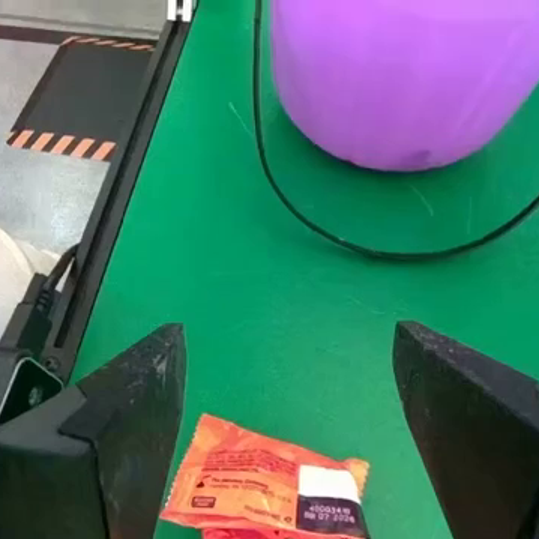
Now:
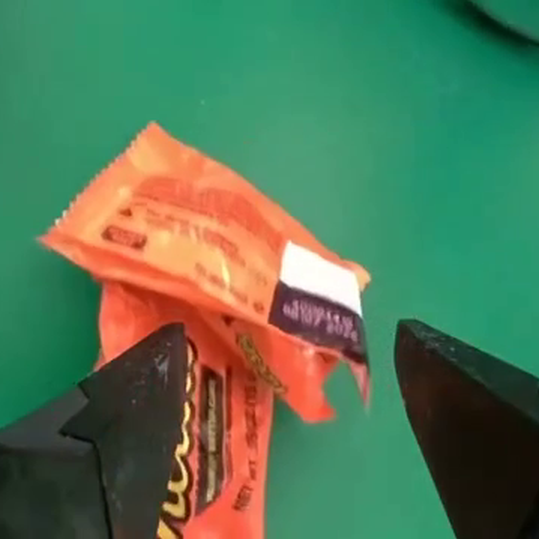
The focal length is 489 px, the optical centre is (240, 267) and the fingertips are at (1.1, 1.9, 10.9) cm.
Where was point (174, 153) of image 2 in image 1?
[221, 430]
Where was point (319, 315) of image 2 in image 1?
[327, 512]
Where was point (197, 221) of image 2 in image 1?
[240, 476]
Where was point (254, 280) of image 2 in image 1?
[282, 502]
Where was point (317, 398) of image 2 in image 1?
out of view
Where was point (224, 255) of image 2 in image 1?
[261, 493]
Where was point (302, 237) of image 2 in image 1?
[310, 458]
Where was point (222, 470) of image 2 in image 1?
out of view
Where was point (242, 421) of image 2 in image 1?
out of view
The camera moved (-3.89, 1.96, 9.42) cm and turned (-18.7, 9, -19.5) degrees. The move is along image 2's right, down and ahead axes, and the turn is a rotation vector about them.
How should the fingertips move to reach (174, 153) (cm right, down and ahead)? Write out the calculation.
Match in image 1: (221, 430)
Lens distortion: small
Without the rotation = (221, 430) rotated by (18.7, -9, 19.5) degrees = (121, 241)
Parallax in y = 241 - 153 = 88 px
Pixels from centre = 241 - 267 = -26 px
Depth = (focal length * move down - pixels from centre * move ahead) / parallax = (489 * 1.96 - (-26) * 9.42) / 88 = (958.44 - (-244.92)) / 88 = 1203.36 / 88 = 13.7 cm
Right of the camera = (x - centre x) * depth / focal length = (174 - 240) * 13.7 / 489 = -1.8 cm
Down from the camera = (y - centre y) * depth / focal length = (153 - 267) * 13.7 / 489 = -3.2 cm
From the fingertips = (right, down, depth) - fingertips = (-1.8, -3.2, 13.7) - (1.1, 1.9, 10.9) = (-2.9, -5.1, 2.8) cm
Would closing now pinch that exact spot? no
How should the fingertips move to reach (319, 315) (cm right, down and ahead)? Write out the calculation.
Match in image 1: (327, 512)
Lens distortion: small
Without the rotation = (327, 512) rotated by (18.7, -9, 19.5) degrees = (193, 337)
Parallax in x = 193 - 319 = -126 px
Pixels from centre = 193 - 240 = -47 px
Depth = (focal length * move right - pixels from centre * move ahead) / parallax = (489 * (-3.89) - (-47) * 9.42) / (-126) = (-1902.21 - (-442.74)) / (-126) = -1459.47 / (-126) = 11.6 cm
Right of the camera = (x - centre x) * depth / focal length = (319 - 240) * 11.6 / 489 = 1.9 cm
Down from the camera = (y - centre y) * depth / focal length = (315 - 267) * 11.6 / 489 = 1.1 cm
From the fingertips = (right, down, depth) - fingertips = (1.9, 1.1, 11.6) - (1.1, 1.9, 10.9) = (0.8, -0.8, 0.7) cm
Would closing now pinch that exact spot? maybe
